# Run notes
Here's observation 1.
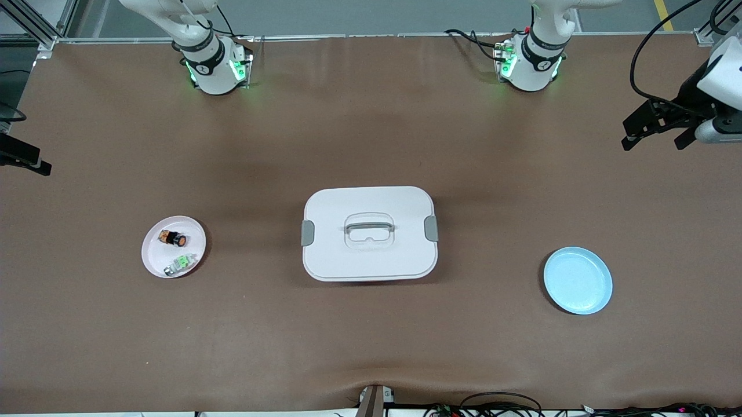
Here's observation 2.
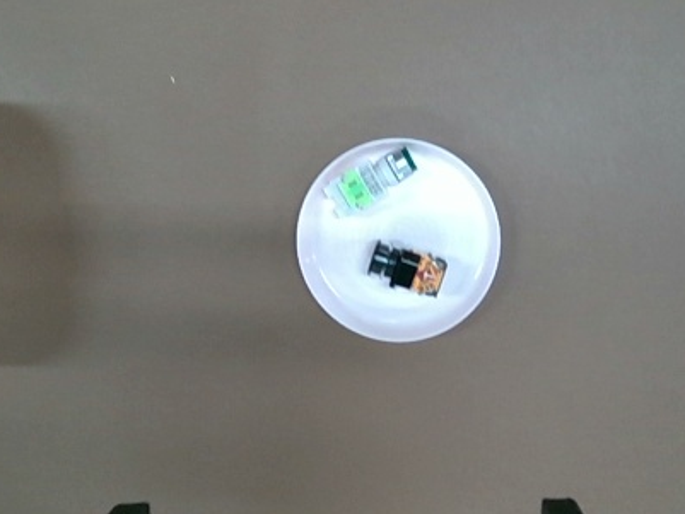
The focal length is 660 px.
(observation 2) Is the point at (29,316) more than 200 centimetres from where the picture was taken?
nope
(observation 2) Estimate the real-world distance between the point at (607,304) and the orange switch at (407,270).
18.9 centimetres
